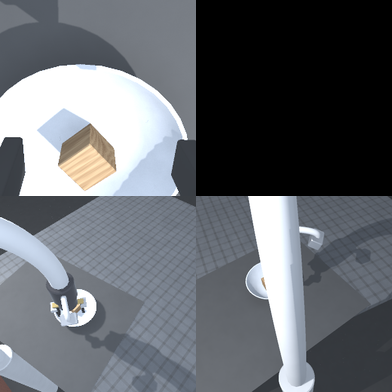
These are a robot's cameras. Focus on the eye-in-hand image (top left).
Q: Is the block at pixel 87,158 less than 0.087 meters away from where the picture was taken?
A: No.
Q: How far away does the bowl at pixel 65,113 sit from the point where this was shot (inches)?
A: 9.3 inches.
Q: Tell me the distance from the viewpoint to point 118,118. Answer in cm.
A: 23.9 centimeters.
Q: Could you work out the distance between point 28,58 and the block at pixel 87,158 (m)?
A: 0.094 meters.
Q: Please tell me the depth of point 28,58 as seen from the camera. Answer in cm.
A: 22.0 centimeters.
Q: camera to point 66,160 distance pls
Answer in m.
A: 0.217 meters.
